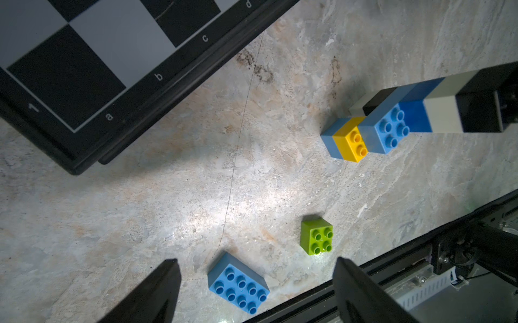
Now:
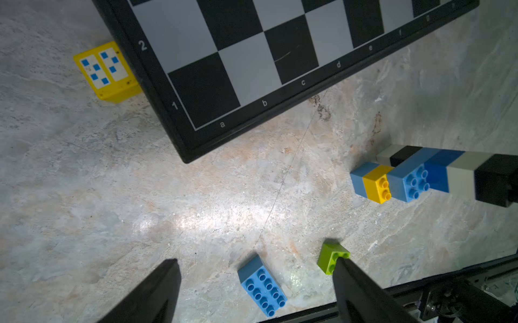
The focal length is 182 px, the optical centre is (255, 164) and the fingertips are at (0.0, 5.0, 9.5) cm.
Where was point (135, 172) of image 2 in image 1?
[45, 197]
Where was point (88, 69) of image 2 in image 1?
out of view
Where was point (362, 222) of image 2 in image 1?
[343, 188]
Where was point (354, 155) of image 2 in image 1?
[315, 115]
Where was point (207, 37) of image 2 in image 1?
[46, 7]
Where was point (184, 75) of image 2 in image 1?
[31, 66]
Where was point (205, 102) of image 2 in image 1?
[74, 93]
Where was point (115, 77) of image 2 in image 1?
out of view
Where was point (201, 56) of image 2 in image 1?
[46, 36]
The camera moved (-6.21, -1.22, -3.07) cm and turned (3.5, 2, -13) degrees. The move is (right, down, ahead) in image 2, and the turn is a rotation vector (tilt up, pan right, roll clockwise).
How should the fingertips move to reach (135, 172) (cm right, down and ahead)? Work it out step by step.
Match in image 1: (45, 197)
Lens distortion: small
With the camera's turn undone = (45, 197) rotated by (-3.5, -2, 13) degrees = (25, 159)
Disparity in x = 25 - 135 = -110 px
Pixels from centre = 25 - 255 = -230 px
Depth = (focal length × move right - pixels from centre × move ahead) / disparity = (182 × (-6.21) - (-230) × (-3.07)) / (-110) = (-1130.22 - 706.1) / (-110) = -1836.32 / (-110) = 16.7 cm
Right of the camera = (x - centre x) × depth / focal length = (135 - 255) × 16.7 / 182 = -11.0 cm
Down from the camera = (y - centre y) × depth / focal length = (172 - 164) × 16.7 / 182 = 0.7 cm
From the fingertips = (right, down, depth) - fingertips = (-11.0, 0.7, 16.7) - (0.0, 5.0, 9.5) = (-11.0, -4.3, 7.2) cm
Would the fingertips close on that exact spot? no
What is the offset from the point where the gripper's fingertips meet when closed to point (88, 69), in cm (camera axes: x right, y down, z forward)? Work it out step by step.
Match in image 1: out of view, so can't triangulate
Depth ≈ 12.3 cm
Right of the camera ≈ -11.3 cm
Down from the camera ≈ -6.1 cm
From the fingertips = (right, down, depth) - fingertips = (-11.3, -6.1, 12.3) - (0.0, 5.0, 9.5) = (-11.3, -11.1, 2.8) cm
Would the fingertips close on that exact spot? no
